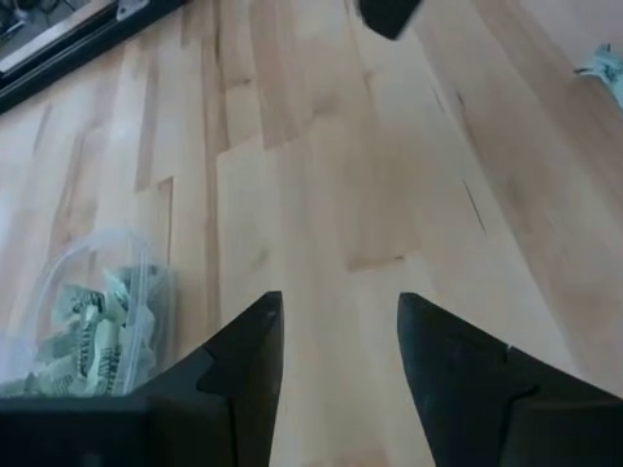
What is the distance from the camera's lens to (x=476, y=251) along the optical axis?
0.720 ft

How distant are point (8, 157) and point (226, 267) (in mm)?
409

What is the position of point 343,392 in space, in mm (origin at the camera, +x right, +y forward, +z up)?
(16, 213, -81)

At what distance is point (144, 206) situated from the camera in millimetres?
353

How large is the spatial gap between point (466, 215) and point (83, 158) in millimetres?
388

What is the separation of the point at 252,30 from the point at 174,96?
0.101 m

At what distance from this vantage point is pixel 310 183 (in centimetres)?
28.9

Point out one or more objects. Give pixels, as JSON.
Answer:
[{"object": "clear container", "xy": [92, 323]}]

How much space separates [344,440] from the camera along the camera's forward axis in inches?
7.95

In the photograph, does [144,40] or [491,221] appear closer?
[491,221]

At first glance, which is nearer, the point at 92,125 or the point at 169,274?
the point at 169,274

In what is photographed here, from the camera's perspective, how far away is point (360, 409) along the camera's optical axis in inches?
8.11

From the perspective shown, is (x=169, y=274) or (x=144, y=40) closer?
(x=169, y=274)

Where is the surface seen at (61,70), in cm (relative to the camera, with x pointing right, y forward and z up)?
(-33.6, 55.6, 21.9)

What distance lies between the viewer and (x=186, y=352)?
0.265 meters

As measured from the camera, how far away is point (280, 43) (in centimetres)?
38.4

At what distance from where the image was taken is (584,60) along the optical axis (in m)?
0.246

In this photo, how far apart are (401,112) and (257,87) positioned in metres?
0.142
